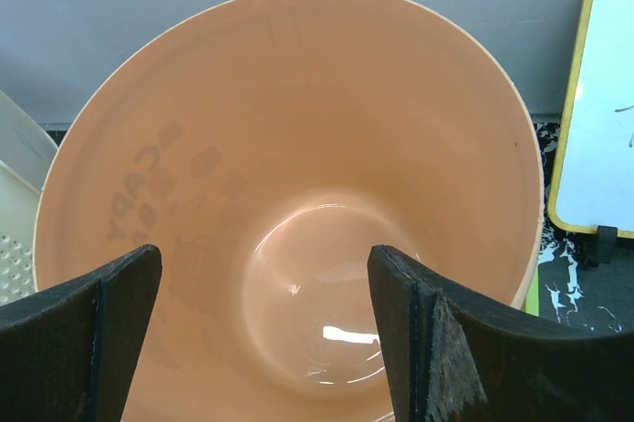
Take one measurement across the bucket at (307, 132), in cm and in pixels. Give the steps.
Physical size ≈ 23.3 cm
Edges: (40, 204), (541, 204)
Size in pixels = 541 − 40 = 501 px
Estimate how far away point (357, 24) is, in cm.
22.9
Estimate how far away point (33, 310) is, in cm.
8.1
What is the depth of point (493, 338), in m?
0.066
